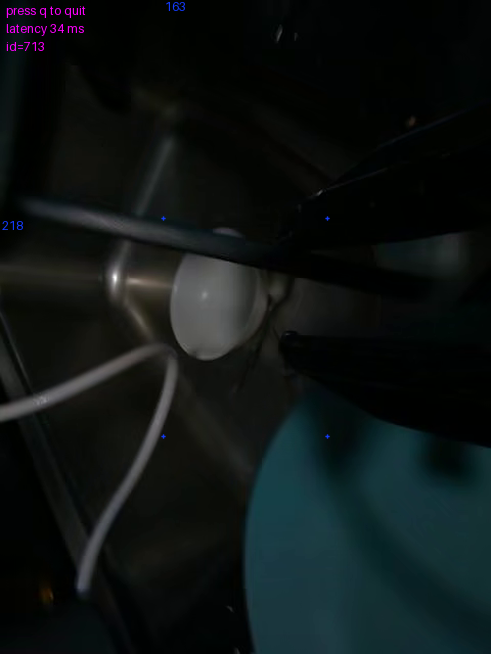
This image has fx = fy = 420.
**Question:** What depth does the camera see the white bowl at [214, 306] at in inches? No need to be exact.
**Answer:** 21

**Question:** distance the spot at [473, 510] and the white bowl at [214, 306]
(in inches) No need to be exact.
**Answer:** 17

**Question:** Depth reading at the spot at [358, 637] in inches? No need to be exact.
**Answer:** 6

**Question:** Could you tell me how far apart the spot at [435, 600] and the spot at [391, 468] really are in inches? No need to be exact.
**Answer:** 2

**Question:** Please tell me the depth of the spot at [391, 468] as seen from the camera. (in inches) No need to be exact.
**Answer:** 6

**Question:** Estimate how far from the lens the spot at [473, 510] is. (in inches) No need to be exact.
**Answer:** 5

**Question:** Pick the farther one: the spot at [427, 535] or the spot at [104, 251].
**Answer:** spot at [104, 251]

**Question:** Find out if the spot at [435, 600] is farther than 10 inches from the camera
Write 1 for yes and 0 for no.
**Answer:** 0

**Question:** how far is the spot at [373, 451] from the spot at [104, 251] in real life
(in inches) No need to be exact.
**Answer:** 22

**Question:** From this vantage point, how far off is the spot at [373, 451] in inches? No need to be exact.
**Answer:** 6

